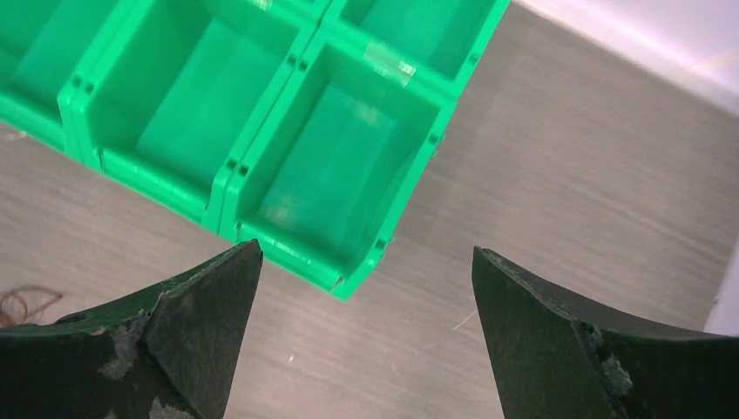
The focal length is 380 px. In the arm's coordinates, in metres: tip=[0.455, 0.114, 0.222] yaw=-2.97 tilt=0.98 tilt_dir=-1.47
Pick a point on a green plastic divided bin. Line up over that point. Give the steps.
Green plastic divided bin: pixel (340, 153)
Spot straight below the gripper: (347, 249)
Offset right in the image ≈ -0.008 m
Offset up in the image ≈ 0.091 m
Image right, in the arm's axes = (cos(yaw), sin(yaw)) = (cos(-2.97), sin(-2.97)) = (-0.985, -0.171)
Image up, in the arm's axes = (-sin(yaw), cos(yaw)) = (0.171, -0.985)
Move = offset right × image right + offset up × image up = -0.008 × (-0.985, -0.171) + 0.091 × (0.171, -0.985) = (0.023, -0.088) m
New position = tip + move = (0.455, 0.114) + (0.023, -0.088) = (0.478, 0.026) m
Distance to move = √(0.023² + (-0.088)²) = 0.091 m
Lined up to begin with (within 0.02 m)? 0.091 ≥ 0.02, so no
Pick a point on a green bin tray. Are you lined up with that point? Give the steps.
Green bin tray: pixel (430, 34)
Spot straight below the gripper: (347, 249)
Offset right in the image ≈ 0.079 m
Offset up in the image ≈ 0.212 m
Image right, in the arm's axes = (cos(yaw), sin(yaw)) = (cos(-2.97), sin(-2.97)) = (-0.985, -0.171)
Image up, in the arm's axes = (-sin(yaw), cos(yaw)) = (0.171, -0.985)
Move = offset right × image right + offset up × image up = 0.079 × (-0.985, -0.171) + 0.212 × (0.171, -0.985) = (-0.042, -0.222) m
New position = tip + move = (0.455, 0.114) + (-0.042, -0.222) = (0.413, -0.108) m
Distance to move = √((-0.042)² + (-0.222)²) = 0.226 m
Lined up (within 0.02 m)? 0.226 ≥ 0.02, so no
